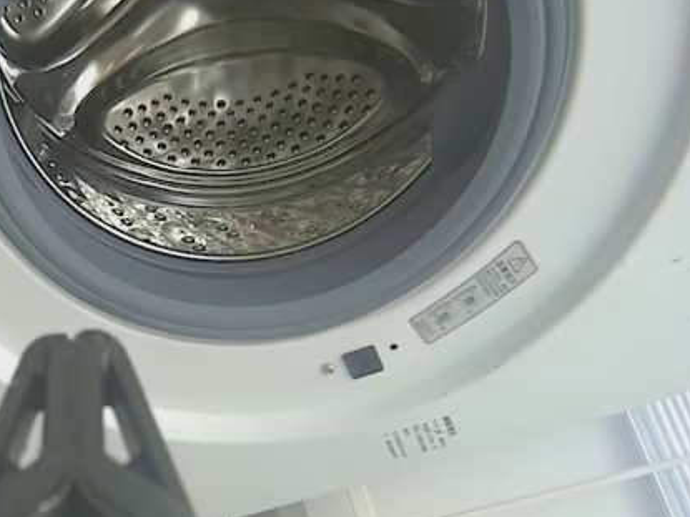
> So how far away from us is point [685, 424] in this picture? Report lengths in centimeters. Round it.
201
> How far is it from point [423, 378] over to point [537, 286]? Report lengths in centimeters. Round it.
10
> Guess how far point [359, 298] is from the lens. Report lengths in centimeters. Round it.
56
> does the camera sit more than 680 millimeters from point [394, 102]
yes
